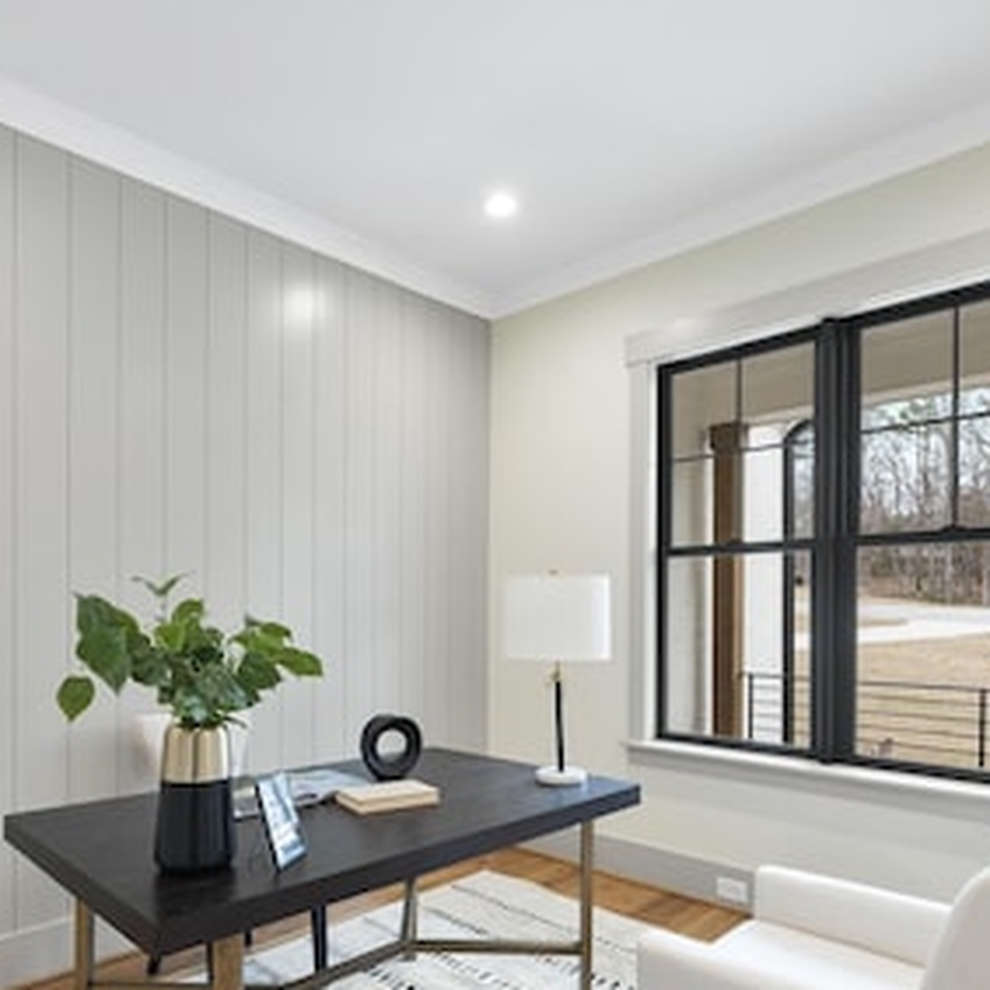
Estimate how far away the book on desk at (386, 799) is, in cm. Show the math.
Endpoints: (336, 803), (439, 790)
Real span ≈ 26.0 cm
Apparent span = √((439 − 336)² + (803 − 790)²) = 104 px
Focal length ≈ 820 px
Distance from the camera = focal length × real span ÷ apparent span = 820 × 26.0 ÷ 104 = 205.0 cm
